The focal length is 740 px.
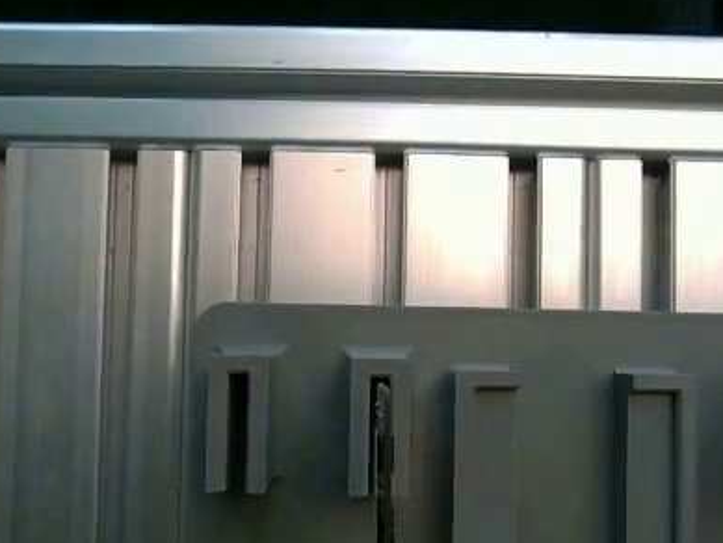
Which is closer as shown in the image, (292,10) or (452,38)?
(452,38)

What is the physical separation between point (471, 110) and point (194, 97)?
0.274 feet

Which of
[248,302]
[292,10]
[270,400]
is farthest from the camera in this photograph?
[292,10]

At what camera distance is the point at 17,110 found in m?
0.217

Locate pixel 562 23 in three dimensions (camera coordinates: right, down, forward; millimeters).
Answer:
(275, -340, 1048)

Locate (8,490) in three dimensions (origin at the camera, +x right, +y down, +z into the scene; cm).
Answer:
(-10.3, 6.4, 20.5)

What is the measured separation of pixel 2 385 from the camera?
8.23 inches

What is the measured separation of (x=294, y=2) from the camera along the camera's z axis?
1.039 metres

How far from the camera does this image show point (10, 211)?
0.215 metres

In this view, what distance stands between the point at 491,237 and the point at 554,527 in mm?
85

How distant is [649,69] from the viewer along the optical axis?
0.744ft

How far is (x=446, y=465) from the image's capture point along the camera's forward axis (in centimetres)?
20.5

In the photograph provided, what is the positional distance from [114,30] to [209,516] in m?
0.145

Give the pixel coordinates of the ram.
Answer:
(381, 490)

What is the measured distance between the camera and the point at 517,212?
0.733 feet

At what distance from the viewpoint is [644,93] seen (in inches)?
8.99

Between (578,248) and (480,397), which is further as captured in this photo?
(578,248)

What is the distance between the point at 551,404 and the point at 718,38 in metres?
0.121
